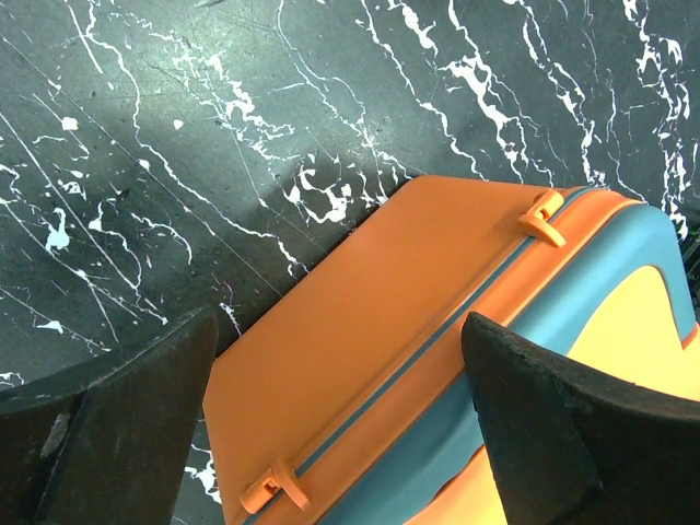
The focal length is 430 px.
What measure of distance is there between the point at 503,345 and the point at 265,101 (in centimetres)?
18.6

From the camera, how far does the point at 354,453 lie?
14.9 cm

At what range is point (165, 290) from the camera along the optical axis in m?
0.240

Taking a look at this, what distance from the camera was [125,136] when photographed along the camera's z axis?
21.2cm

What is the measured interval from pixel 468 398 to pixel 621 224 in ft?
0.283

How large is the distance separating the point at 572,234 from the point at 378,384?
9.3 centimetres

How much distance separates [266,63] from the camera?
230mm

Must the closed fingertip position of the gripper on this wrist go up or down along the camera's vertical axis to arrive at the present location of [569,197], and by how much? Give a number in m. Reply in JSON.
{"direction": "up", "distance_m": 0.047}

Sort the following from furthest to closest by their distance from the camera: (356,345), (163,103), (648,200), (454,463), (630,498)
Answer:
(648,200) > (163,103) > (356,345) > (454,463) > (630,498)

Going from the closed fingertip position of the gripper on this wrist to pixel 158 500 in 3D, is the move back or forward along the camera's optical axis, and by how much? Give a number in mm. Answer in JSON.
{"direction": "back", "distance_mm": 44}

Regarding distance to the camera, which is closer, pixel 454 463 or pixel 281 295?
pixel 454 463

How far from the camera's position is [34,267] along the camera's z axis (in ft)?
0.691

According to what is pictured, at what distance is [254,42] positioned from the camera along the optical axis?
225 millimetres

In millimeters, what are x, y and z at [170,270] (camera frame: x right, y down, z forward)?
(-96, 3, 238)

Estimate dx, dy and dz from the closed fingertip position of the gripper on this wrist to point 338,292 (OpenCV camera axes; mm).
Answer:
(0, -4, 81)

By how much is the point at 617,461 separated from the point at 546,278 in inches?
3.89

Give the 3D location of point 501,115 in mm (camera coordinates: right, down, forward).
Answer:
(113, -107, 303)

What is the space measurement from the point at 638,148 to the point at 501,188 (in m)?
0.256

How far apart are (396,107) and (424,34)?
47 millimetres

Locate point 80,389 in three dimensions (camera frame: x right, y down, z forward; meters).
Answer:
(-0.048, 0.023, 0.078)

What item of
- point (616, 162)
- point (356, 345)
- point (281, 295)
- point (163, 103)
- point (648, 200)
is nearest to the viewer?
point (356, 345)

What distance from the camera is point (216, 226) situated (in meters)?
0.242

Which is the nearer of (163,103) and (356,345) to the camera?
(356,345)

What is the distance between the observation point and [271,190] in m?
0.250

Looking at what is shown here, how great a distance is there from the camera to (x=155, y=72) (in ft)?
0.689

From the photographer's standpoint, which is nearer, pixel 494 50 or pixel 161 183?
pixel 161 183

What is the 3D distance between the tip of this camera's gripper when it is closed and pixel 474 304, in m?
0.055
